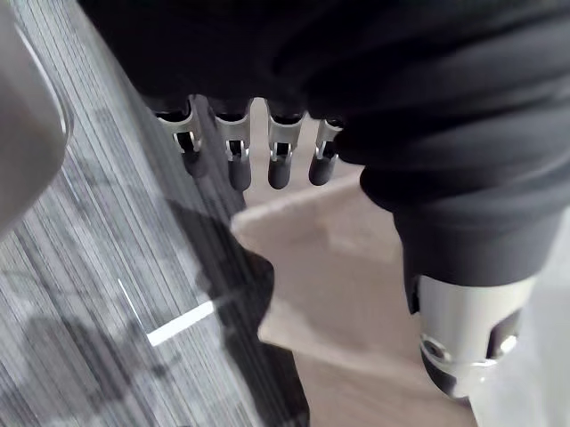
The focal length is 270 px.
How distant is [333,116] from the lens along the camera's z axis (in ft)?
0.221

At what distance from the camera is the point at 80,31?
51.9cm

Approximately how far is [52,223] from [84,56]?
0.329m

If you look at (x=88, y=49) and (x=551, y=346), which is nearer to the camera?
(x=551, y=346)

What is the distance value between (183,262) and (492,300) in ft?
2.004

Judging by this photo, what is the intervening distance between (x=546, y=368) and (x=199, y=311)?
583 mm

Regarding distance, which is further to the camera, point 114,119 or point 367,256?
point 114,119

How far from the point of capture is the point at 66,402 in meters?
0.487

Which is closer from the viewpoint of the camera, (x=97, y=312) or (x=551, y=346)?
(x=551, y=346)

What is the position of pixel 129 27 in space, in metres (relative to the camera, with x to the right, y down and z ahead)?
(-0.040, -0.047, 0.065)

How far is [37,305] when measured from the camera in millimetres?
476

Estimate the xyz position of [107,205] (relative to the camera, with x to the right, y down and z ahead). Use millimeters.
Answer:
(-367, -33, 535)

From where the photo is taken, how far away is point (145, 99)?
97mm

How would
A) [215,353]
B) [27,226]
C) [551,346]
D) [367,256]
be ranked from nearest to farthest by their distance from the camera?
[551,346] < [367,256] < [27,226] < [215,353]

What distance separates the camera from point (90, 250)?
20.42 inches

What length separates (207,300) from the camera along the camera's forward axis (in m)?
0.622

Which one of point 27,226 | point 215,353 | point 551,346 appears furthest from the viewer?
point 215,353

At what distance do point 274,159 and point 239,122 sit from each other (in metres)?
0.038

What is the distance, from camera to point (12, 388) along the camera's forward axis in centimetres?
45.1

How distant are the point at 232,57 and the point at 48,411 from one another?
69.9 cm

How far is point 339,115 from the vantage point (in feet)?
0.211

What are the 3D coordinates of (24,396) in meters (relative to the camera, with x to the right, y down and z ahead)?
(-0.468, 0.305, 0.459)

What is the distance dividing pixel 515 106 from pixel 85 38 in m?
0.736
